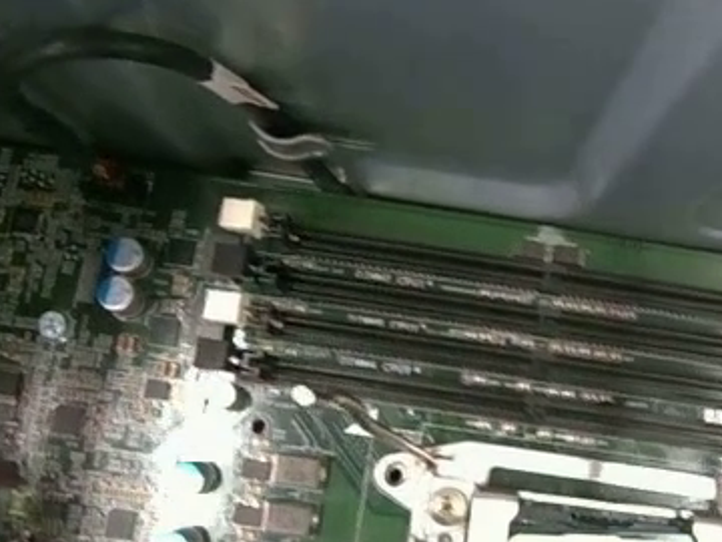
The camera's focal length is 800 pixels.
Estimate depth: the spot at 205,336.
17.5 cm
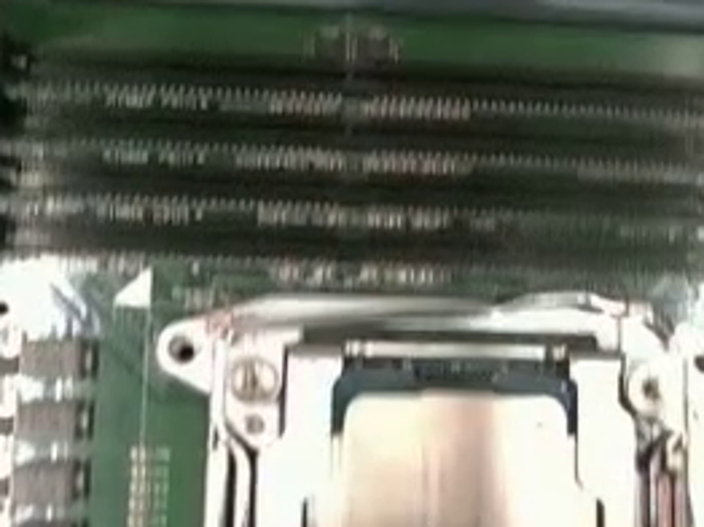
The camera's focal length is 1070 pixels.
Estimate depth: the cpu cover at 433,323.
18.9 cm
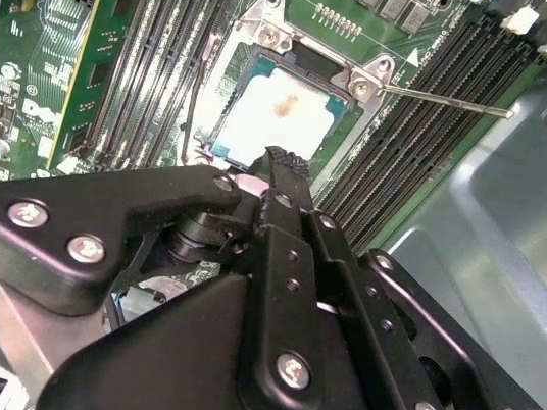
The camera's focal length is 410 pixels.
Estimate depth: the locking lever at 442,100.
18.7 cm
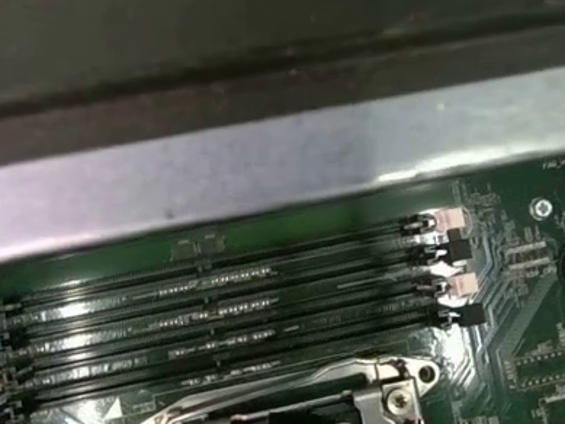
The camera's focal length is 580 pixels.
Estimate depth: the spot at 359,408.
18.3 cm
